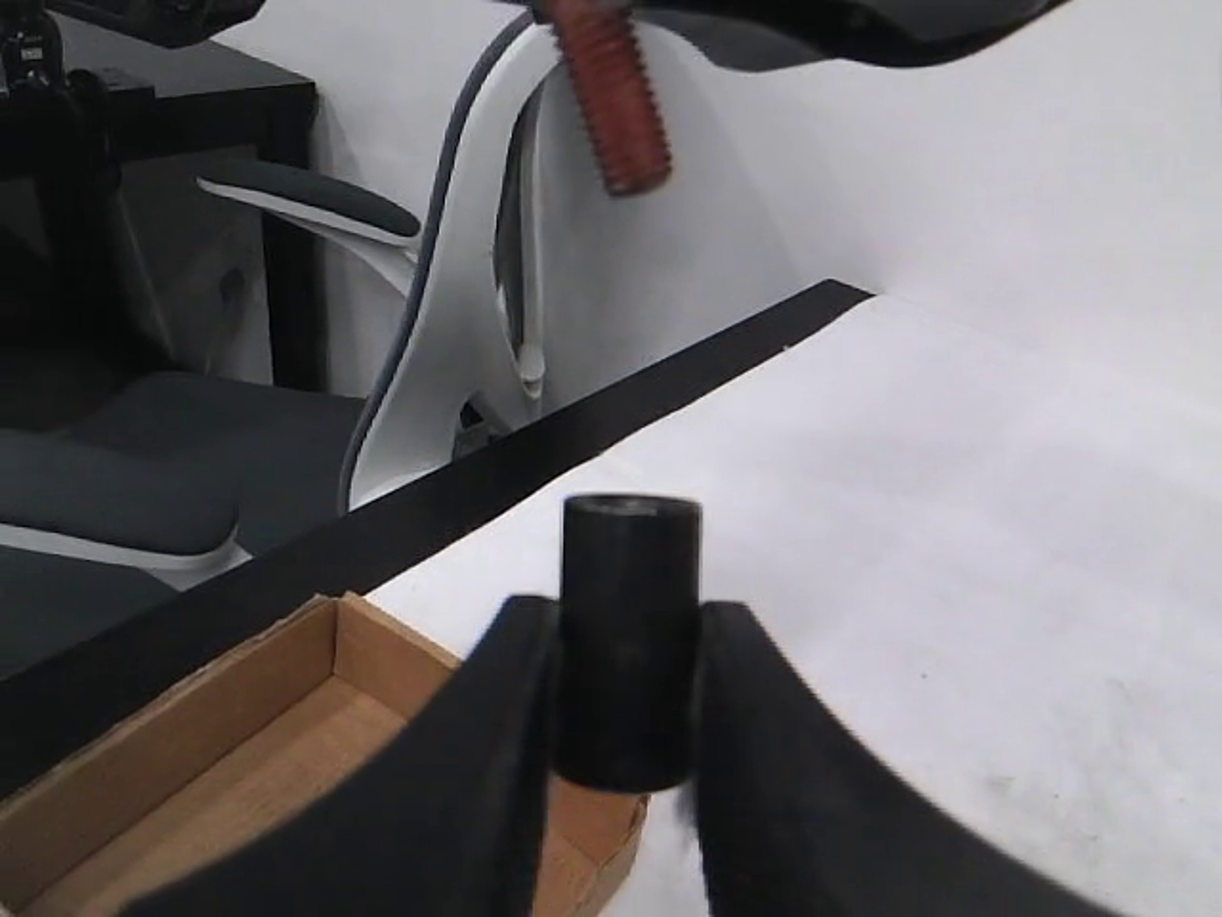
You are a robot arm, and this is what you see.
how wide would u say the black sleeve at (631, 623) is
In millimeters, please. 16 mm
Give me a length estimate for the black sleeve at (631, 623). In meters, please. 0.033 m
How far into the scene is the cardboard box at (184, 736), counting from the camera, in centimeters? 33.7 cm
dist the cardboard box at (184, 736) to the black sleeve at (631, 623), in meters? 0.293 m
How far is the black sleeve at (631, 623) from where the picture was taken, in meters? 0.105 m
